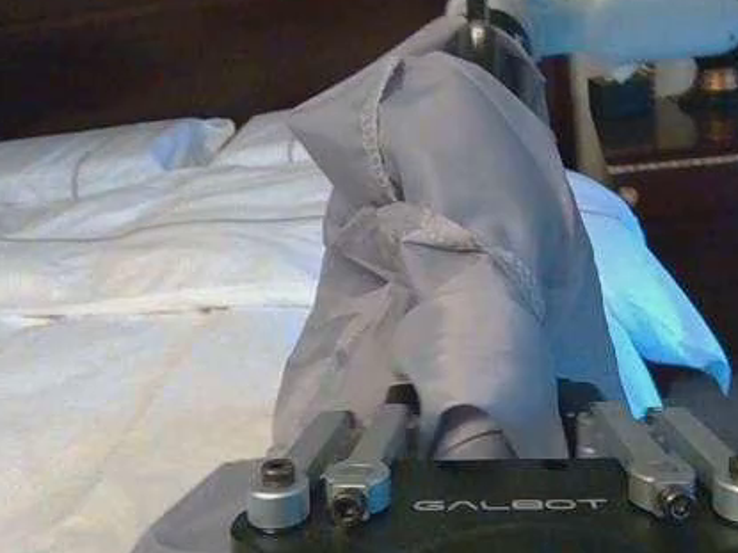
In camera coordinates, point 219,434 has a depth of 74cm.
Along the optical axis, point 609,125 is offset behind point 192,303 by 59cm.
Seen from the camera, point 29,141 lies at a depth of 207cm.
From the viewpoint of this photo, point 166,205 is 129cm away.
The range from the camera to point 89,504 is 70cm.
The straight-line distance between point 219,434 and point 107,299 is 41cm.
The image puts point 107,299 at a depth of 106cm.
